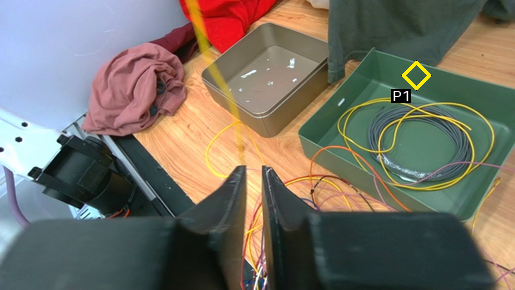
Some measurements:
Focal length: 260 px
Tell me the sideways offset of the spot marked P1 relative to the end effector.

Right by 9.2 inches.

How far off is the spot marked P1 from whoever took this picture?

About 14.5 inches.

